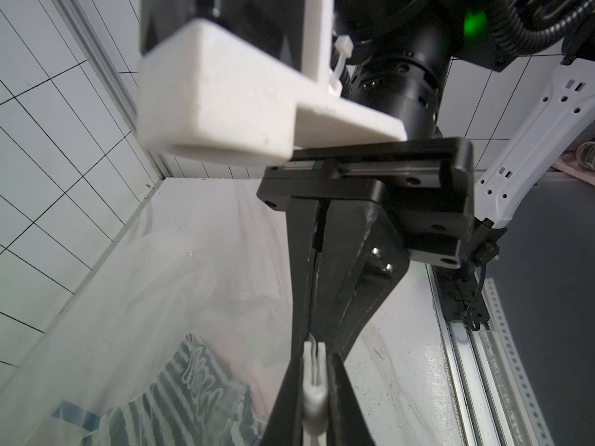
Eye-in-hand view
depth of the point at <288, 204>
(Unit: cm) 12.4
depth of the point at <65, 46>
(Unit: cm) 51.8
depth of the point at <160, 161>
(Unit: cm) 74.9
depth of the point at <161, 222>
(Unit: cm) 62.8
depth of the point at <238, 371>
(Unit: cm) 39.5
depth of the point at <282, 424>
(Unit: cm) 6.3
